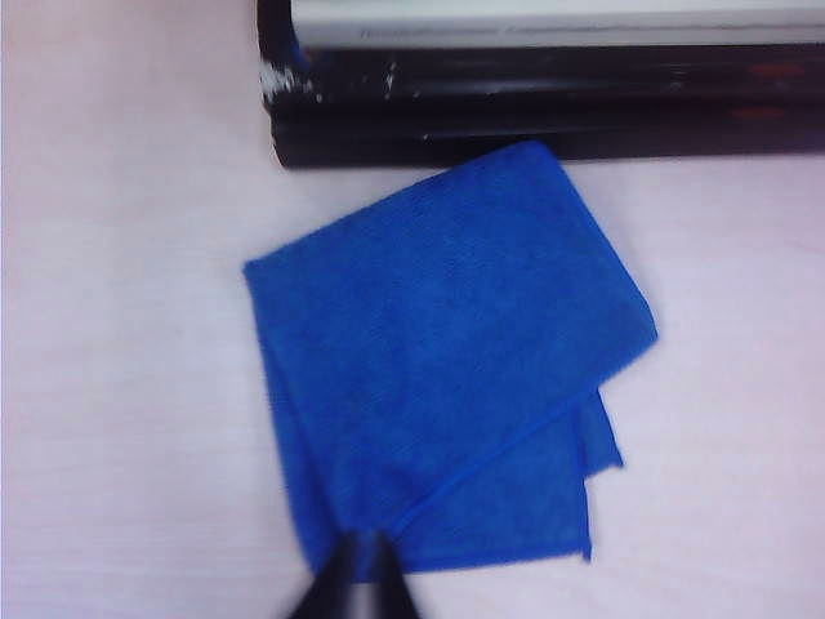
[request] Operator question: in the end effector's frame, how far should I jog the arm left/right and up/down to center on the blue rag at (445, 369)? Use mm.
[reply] Aligning the claw with the blue rag at (445, 369) in gripper coordinates takes 18 millimetres right and 91 millimetres down.
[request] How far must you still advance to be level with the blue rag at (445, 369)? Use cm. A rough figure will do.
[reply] In the pointing direction, the distance still to close between the jaws and the blue rag at (445, 369) is 16 centimetres.
